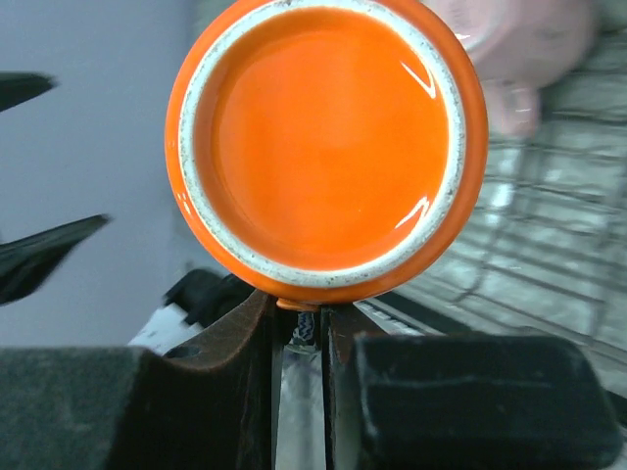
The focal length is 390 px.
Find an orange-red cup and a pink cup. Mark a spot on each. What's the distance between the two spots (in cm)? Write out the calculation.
Orange-red cup: pixel (327, 121), depth ≈ 9.8 cm
Pink cup: pixel (521, 43), depth ≈ 22.1 cm
Offset across the image ≈ 14.0 cm
Depth offset = 22.1 − 9.8 = 12.3 cm
Straight-line distance = √(offset across the image² + depth offset²) = √(14.0² + 12.3²) = 18.6 cm
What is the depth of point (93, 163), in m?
0.587
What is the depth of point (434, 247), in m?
0.096
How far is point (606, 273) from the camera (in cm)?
29.6
